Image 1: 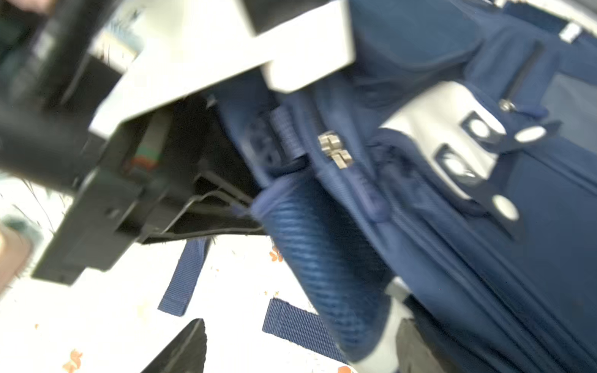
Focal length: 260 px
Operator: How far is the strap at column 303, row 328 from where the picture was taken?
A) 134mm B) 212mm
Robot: B)
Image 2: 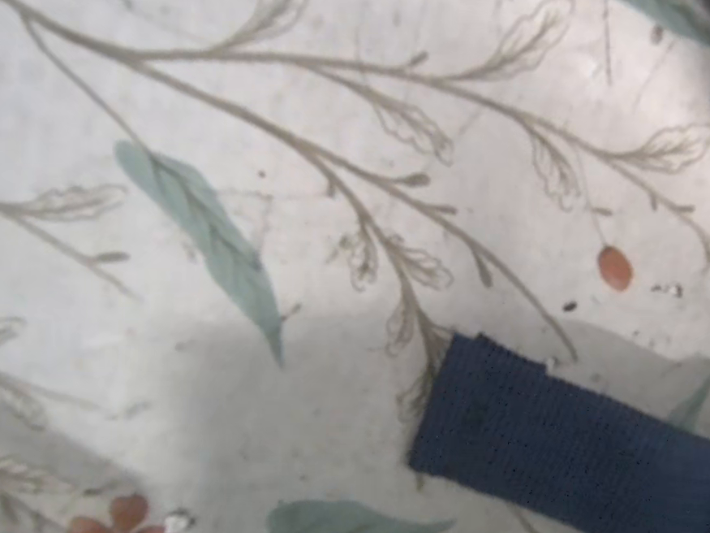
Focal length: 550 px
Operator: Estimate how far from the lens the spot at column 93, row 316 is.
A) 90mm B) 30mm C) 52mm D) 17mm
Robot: A)
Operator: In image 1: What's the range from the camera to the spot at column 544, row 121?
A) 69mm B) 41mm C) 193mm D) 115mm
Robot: C)
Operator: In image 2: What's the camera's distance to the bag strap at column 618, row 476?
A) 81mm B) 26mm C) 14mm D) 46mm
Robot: A)
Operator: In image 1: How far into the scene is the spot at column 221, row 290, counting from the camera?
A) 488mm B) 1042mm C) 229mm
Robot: C)
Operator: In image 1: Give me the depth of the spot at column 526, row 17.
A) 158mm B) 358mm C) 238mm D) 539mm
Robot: C)
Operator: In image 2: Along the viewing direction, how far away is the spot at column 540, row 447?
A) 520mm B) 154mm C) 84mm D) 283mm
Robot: C)
